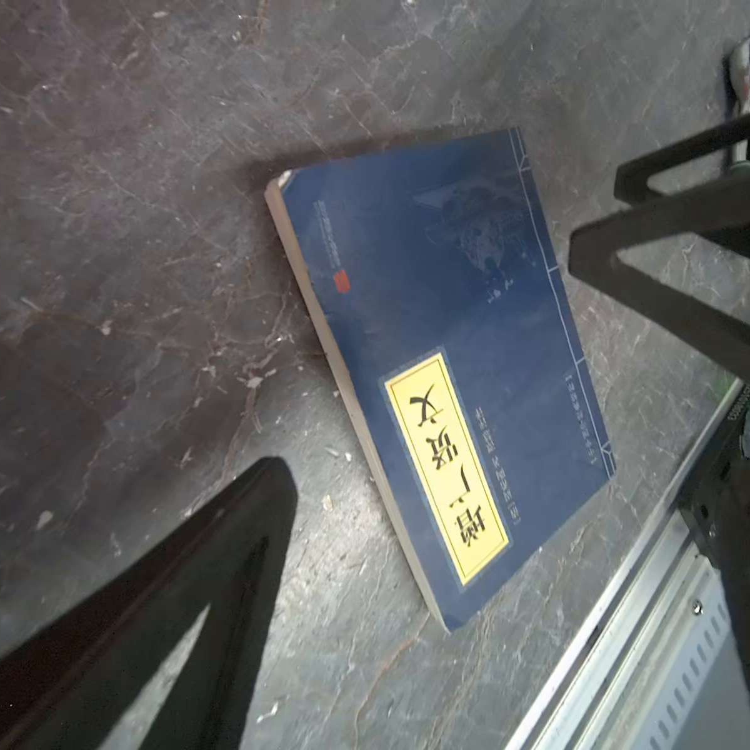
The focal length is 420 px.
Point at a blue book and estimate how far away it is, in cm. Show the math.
Location: (415, 238)
Opposite edges: (387, 151), (537, 548)
Size in pixels = √((537 - 387)² + (548 - 151)²) = 424 px
Real size ≈ 18.3 cm
Depth = focal length × real size / size in pixels = 420 × 18.3 / 424 = 18.1 cm
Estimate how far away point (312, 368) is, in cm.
18.4
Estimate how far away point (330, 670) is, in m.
0.17
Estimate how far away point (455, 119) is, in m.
0.22
